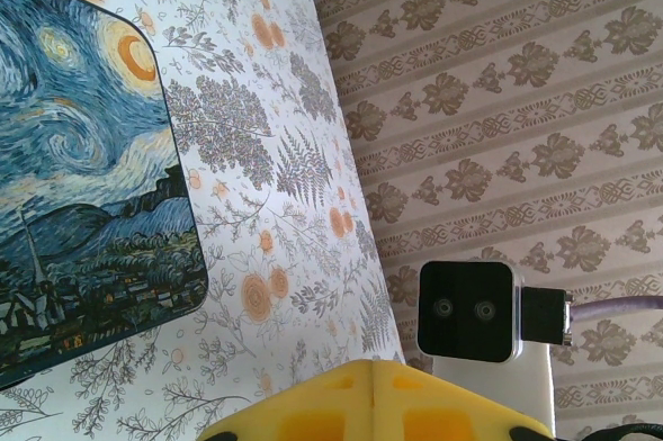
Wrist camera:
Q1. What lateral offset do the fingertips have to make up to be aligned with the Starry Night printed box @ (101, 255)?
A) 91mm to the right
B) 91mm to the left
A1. B) 91mm to the left

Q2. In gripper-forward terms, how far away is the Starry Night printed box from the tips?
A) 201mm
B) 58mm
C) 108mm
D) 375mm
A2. B) 58mm

